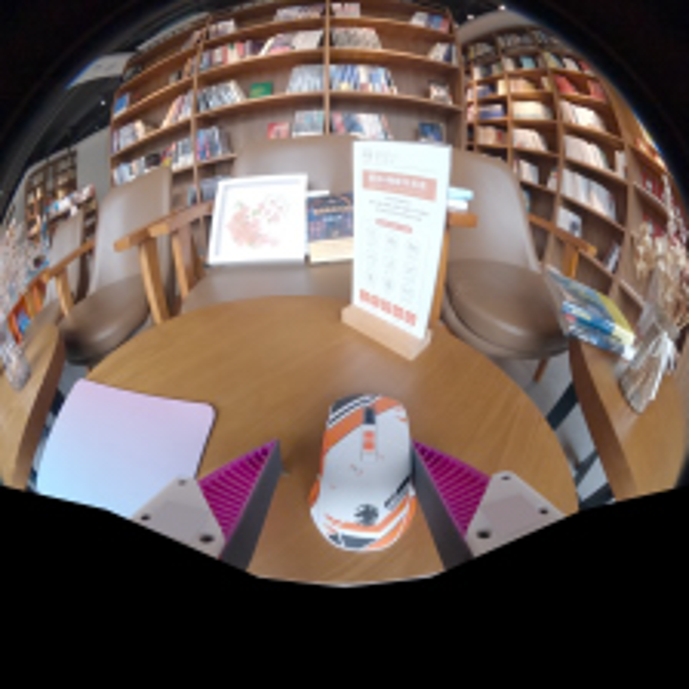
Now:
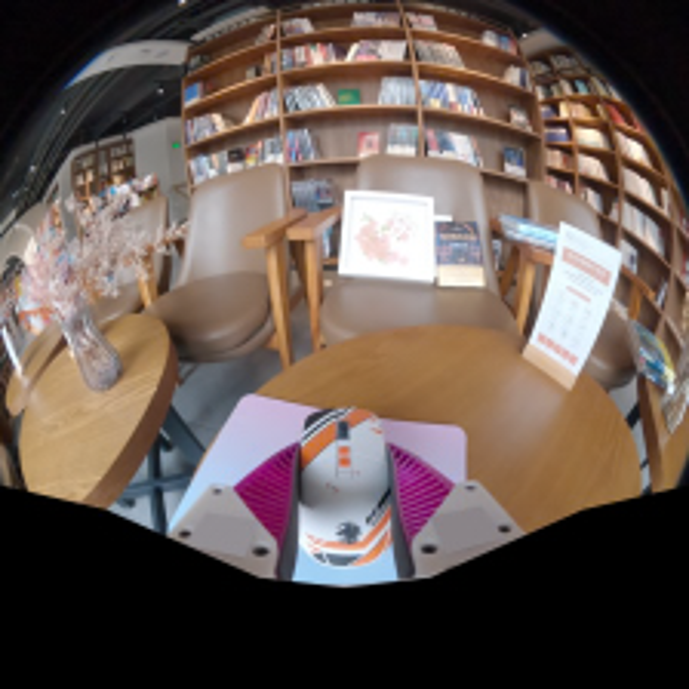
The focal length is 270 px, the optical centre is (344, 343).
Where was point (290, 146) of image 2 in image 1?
[200, 144]
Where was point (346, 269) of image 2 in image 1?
[216, 258]
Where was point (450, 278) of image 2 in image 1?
[322, 253]
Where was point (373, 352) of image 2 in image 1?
[174, 332]
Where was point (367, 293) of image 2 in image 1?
[231, 279]
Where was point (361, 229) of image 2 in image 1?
[232, 216]
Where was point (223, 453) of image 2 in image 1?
[60, 427]
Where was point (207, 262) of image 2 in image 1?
[111, 268]
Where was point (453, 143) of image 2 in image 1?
[362, 123]
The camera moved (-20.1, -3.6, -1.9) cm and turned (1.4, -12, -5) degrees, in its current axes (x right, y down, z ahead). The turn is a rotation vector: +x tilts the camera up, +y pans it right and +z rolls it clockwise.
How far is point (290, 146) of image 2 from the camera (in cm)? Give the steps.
Same point in image 1: (200, 144)
Lens distortion: too large to triangulate
Depth ≈ 135.8 cm
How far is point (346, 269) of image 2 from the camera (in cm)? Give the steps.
Same point in image 1: (216, 258)
Lens distortion: too large to triangulate
Depth ≈ 77.9 cm
